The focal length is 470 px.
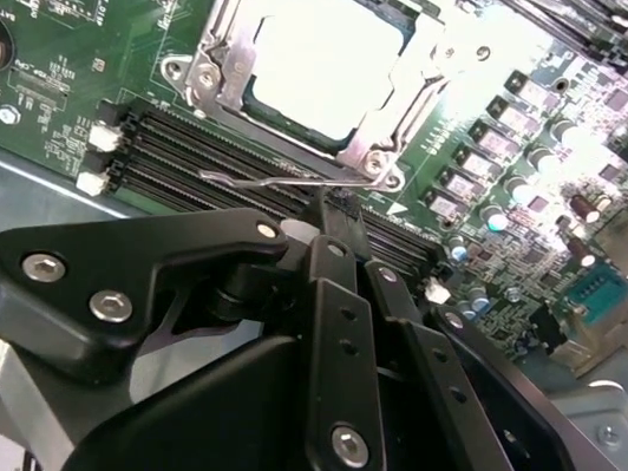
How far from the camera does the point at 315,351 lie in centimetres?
7.8

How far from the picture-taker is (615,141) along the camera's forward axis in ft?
0.60

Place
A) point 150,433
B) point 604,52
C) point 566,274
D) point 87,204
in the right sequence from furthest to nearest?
point 566,274, point 87,204, point 604,52, point 150,433

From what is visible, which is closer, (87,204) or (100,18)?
(100,18)

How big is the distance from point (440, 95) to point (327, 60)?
0.140 feet

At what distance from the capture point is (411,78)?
164 millimetres

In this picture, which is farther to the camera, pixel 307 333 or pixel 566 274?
pixel 566 274

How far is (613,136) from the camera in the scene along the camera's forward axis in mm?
181

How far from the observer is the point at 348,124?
0.561ft

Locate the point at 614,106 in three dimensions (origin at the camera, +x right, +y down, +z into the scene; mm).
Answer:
(109, -47, 174)

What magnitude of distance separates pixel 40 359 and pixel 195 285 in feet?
0.12

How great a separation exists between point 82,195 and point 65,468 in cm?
15.9

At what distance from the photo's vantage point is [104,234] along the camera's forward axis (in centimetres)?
8.4

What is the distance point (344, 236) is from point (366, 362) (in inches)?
2.39

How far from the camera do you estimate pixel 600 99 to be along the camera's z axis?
0.17 meters

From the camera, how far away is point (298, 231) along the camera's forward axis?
0.13 meters

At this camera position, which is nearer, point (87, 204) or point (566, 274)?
point (87, 204)

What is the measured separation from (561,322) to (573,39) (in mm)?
122

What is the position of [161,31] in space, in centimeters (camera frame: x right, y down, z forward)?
(-5.3, -7.1, 16.2)

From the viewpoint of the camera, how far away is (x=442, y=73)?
16.5cm

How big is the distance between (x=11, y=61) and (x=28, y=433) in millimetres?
153

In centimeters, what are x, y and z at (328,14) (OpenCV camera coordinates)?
(0.5, -7.1, 15.2)

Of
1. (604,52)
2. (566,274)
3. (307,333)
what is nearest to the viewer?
(307,333)
